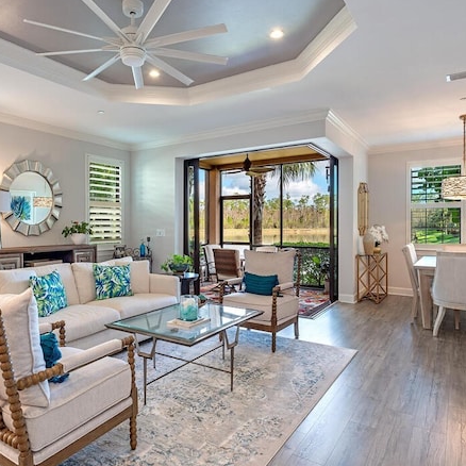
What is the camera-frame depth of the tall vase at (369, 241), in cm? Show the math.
Opposite edges: (368, 231), (368, 255)
Actual size across the view ≈ 42.7 cm
Size in the image = 255 − 231 = 24 px
Focal length ≈ 370 px
Distance from the camera = focal length × actual size / size in the image = 370 × 42.7 / 24 = 658.3 cm
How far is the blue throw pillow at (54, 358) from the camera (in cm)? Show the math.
Opposite edges: (48, 331), (60, 383)
Actual size across the view ≈ 27.4 cm
Size in the image = √((60 − 48)² + (383 − 331)²) = 53 px
Distance from the camera = focal length × actual size / size in the image = 370 × 27.4 / 53 = 191.3 cm
